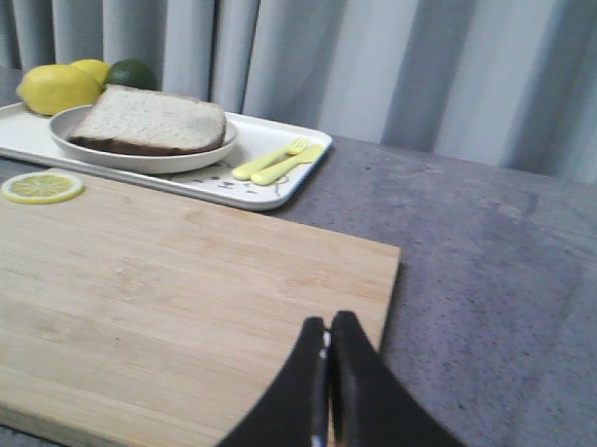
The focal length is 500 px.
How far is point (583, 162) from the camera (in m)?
0.733
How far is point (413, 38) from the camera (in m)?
0.689
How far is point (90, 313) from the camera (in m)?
0.293
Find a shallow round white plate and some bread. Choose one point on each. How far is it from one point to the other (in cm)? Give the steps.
Shallow round white plate: pixel (151, 164), depth ≈ 48.8 cm
Bread: pixel (138, 122), depth ≈ 52.2 cm
Offset in the image plane ≈ 5.3 cm
Depth offset = 52.2 - 48.8 = 3.4 cm
Distance = sqrt(offset in the image plane^2 + depth offset^2) = sqrt(5.3^2 + 3.4^2) = 6.3 cm
